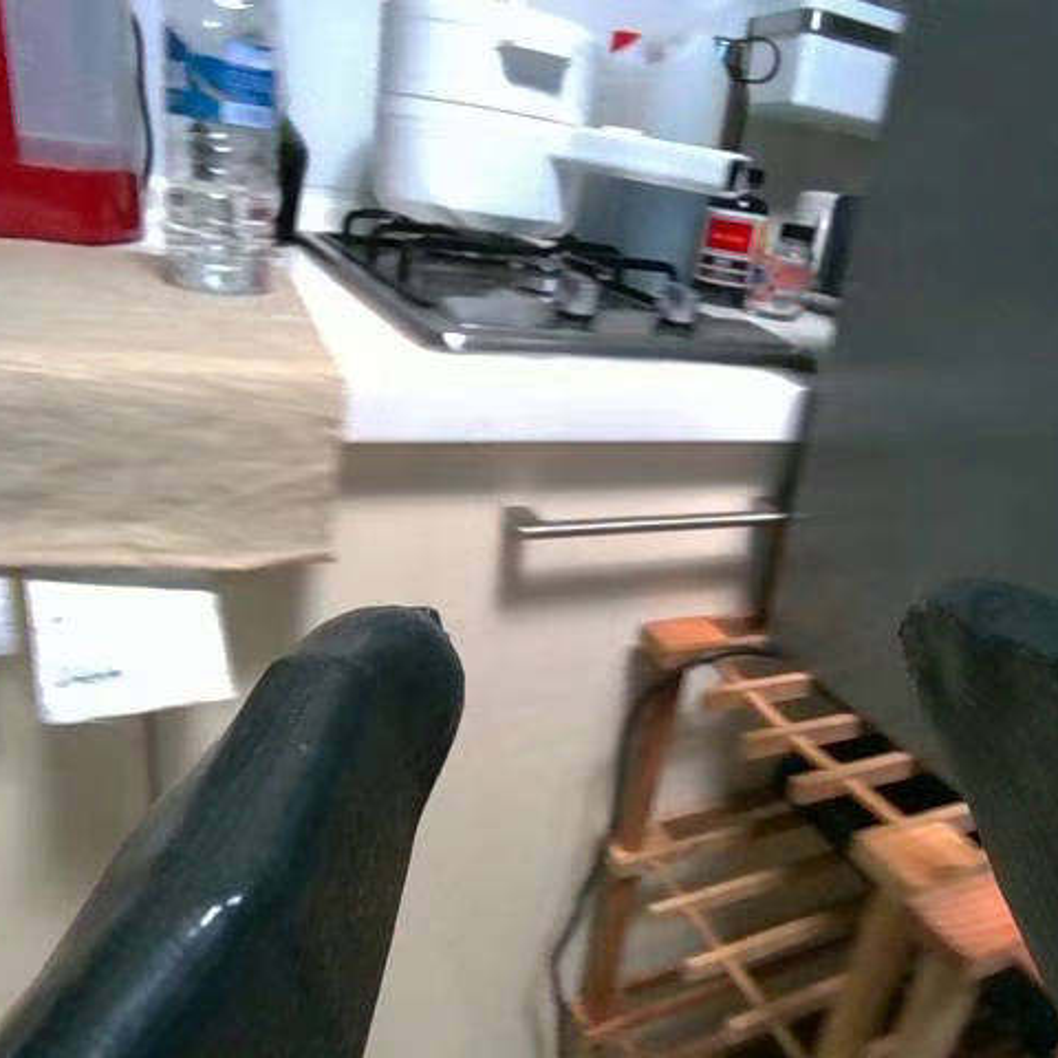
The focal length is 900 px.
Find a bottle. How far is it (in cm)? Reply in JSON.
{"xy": [221, 42], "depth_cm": 48.4}
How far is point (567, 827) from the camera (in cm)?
65.3
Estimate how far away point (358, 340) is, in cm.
47.9
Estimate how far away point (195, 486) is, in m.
0.392
